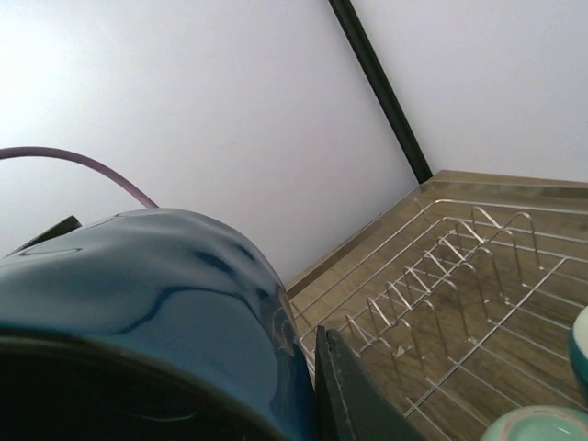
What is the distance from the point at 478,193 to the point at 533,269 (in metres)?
0.244

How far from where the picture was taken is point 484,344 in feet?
1.268

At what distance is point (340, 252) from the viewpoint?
29.53 inches

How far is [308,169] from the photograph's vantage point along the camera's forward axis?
79.9 centimetres

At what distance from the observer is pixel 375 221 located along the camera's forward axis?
0.782m

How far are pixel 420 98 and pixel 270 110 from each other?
30.8 centimetres

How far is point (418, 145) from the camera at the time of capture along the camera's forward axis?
0.834 meters

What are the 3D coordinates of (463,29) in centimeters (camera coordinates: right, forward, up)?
(25.8, 53.5, 28.8)

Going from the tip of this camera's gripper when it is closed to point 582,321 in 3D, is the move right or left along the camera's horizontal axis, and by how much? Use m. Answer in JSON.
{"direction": "right", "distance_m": 0.218}

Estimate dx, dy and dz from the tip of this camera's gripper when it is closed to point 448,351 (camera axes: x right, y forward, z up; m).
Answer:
(0.176, 0.309, -0.115)

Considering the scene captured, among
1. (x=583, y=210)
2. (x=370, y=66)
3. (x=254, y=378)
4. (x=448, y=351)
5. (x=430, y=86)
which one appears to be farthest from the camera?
(x=370, y=66)

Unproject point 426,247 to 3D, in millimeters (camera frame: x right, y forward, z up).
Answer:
(224, 596, -45)

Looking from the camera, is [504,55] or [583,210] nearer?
[583,210]

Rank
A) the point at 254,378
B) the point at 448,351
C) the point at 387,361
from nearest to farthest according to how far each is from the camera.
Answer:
the point at 254,378
the point at 448,351
the point at 387,361

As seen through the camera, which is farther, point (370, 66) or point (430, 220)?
point (370, 66)

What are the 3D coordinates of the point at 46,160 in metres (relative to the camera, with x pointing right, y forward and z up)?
(-0.453, 0.654, 0.111)

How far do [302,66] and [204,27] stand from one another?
209 millimetres

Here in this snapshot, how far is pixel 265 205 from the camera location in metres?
0.788

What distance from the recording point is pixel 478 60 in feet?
1.792

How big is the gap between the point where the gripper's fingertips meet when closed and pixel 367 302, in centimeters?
48.0

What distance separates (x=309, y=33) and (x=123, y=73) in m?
0.377

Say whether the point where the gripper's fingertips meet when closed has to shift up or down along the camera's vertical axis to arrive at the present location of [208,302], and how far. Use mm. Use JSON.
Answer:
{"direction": "up", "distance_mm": 17}

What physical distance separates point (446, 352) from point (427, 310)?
79 millimetres

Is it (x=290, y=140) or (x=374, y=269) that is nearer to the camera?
(x=374, y=269)

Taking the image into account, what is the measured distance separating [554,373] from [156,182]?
68.0 centimetres

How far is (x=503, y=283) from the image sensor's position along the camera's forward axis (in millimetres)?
444

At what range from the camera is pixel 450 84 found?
2.060ft
